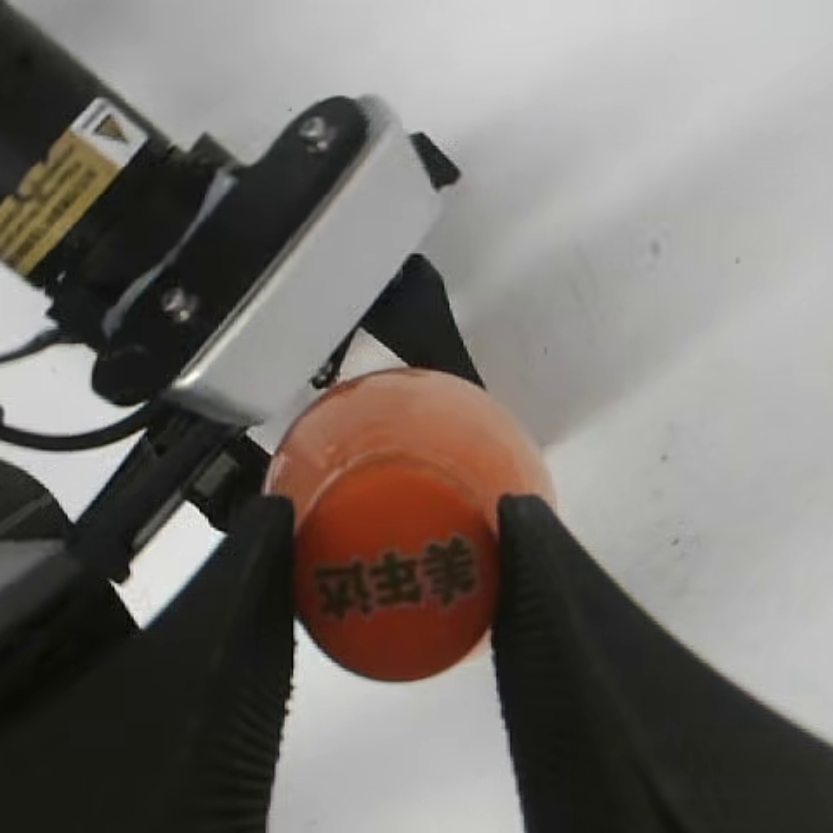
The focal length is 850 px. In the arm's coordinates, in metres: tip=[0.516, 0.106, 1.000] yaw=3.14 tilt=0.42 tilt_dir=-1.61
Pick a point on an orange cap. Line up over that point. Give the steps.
Orange cap: at (394, 592)
Going straight down, the gripper lands at: (398, 563)
Error right in the image ≈ -0.001 m
Error up in the image ≈ -0.002 m
Image right, in the arm's axes = (cos(yaw), sin(yaw)) = (cos(3.14), sin(3.14)) = (-1.000, 0.002)
Image up, in the arm's axes = (-sin(yaw), cos(yaw)) = (-0.002, -1.000)
Move = error right * image right + error up * image up = -0.001 * (-1.000, 0.002) + (-0.002) * (-0.002, -1.000) = (0.001, 0.002) m
Goal = tip + move = (0.516, 0.106) + (0.001, 0.002) = (0.517, 0.108) m
Length of the move = sqrt(0.001^2 + 0.002^2) = 0.002 m
Lined up to begin with (within 0.02 m)? 0.002 < 0.02, so yes
